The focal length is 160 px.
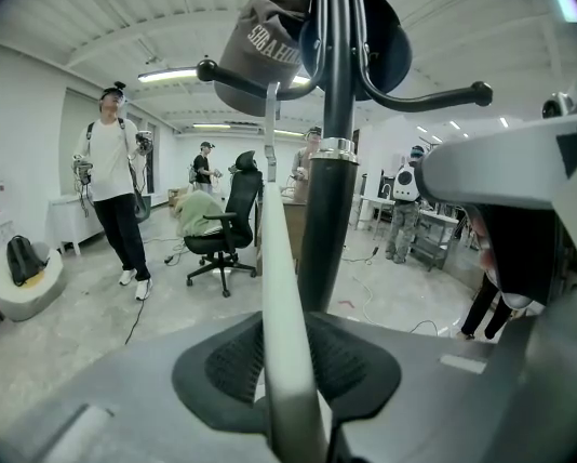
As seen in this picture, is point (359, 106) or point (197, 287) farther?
point (359, 106)

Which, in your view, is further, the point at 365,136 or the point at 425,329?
the point at 365,136

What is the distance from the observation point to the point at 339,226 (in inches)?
6.74

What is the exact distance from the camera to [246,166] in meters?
1.426

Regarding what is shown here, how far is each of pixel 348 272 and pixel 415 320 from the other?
91.2 centimetres

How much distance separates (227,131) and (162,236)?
4144mm

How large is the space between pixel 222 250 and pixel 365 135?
4.469 m

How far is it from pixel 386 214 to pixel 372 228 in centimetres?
46.7

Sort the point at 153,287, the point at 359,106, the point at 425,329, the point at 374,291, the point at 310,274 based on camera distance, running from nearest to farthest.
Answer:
the point at 310,274
the point at 425,329
the point at 153,287
the point at 374,291
the point at 359,106

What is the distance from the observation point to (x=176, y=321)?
0.958 m

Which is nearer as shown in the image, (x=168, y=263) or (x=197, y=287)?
(x=197, y=287)

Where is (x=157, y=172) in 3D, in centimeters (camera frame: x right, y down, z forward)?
(-411.6, -187.4, 415.3)

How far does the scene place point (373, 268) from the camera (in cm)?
198.7

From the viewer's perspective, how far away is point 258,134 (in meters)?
4.916

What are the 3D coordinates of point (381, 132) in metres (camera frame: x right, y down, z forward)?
(2.332, -2.477, 3.408)

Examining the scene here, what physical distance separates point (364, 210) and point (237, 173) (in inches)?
117.97

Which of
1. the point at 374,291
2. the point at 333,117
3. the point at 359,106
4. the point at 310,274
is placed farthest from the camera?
the point at 359,106

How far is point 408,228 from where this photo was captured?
6.998 feet

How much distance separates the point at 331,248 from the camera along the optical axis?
0.177 meters

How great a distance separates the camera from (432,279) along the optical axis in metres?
1.739

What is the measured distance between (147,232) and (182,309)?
7.819 feet

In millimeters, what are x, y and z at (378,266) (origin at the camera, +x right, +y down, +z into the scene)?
(1236, 478, 2047)

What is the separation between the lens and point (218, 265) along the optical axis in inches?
59.42
